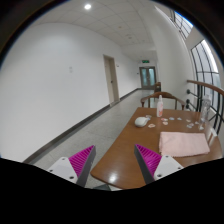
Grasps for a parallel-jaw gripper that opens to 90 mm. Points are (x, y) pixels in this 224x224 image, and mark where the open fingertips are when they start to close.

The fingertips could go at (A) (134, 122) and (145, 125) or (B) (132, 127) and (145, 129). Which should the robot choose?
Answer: A

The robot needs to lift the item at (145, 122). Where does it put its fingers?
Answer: [[133, 123], [146, 125]]

